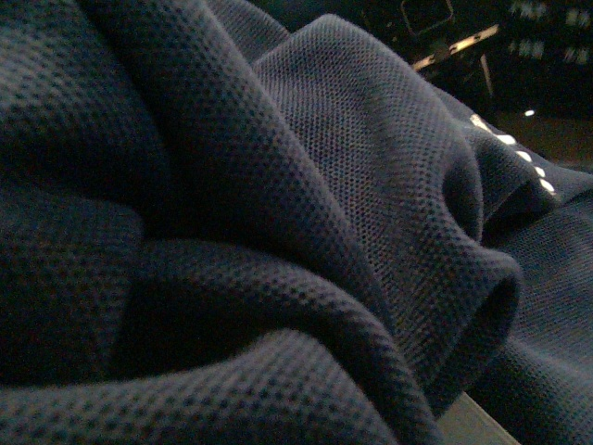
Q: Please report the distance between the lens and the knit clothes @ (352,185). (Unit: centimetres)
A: 6.9
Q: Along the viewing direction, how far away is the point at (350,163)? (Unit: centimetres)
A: 7.0
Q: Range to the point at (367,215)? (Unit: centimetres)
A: 6.7
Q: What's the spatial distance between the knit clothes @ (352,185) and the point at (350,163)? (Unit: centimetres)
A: 0.5
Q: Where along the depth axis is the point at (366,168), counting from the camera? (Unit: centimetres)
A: 6.9
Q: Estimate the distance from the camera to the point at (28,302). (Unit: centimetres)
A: 5.1
